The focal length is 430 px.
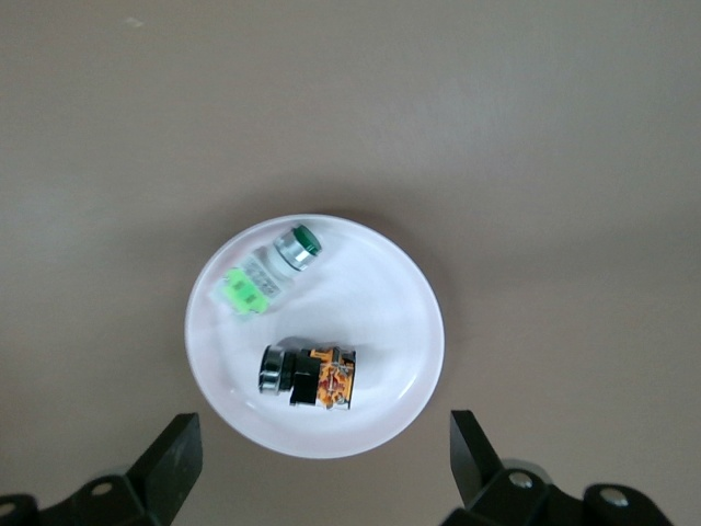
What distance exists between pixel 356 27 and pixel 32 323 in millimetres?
331

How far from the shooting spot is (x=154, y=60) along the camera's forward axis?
284mm

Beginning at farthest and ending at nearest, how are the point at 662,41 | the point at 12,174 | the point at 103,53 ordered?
1. the point at 12,174
2. the point at 103,53
3. the point at 662,41

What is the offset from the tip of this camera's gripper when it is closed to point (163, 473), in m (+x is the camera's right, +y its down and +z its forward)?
(-0.043, 0.000, -0.044)

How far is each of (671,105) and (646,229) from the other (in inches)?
3.17

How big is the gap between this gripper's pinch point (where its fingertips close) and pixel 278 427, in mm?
187

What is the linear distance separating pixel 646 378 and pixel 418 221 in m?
0.208

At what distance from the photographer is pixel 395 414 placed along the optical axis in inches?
12.58

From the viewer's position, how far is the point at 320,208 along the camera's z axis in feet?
0.987

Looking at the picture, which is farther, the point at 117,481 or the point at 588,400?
the point at 588,400

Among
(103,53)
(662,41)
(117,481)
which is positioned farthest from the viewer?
(103,53)

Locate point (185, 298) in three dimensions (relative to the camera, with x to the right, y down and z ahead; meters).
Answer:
(-0.127, 0.026, 0.321)

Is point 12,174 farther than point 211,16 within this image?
Yes

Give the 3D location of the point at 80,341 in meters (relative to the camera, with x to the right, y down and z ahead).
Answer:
(-0.217, 0.061, 0.334)

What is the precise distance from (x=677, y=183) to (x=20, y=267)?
47.9cm

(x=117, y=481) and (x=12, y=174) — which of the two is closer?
(x=117, y=481)

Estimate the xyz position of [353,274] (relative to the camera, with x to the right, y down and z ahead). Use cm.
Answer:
(0.0, 0.7, 30.6)

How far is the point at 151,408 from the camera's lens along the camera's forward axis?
0.344 metres

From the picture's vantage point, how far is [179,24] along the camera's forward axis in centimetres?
27.8

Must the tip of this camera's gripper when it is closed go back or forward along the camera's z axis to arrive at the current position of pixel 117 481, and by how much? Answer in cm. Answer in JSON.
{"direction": "back", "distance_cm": 5.8}

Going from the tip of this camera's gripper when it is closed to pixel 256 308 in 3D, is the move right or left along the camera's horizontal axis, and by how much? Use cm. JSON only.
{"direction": "left", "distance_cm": 5.4}

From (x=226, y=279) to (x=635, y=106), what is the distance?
0.293 metres

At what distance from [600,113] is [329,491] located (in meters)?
0.349

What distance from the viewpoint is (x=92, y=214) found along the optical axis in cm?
31.0

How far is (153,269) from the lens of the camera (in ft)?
1.042

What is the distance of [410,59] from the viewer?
274 millimetres

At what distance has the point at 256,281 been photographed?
283 mm
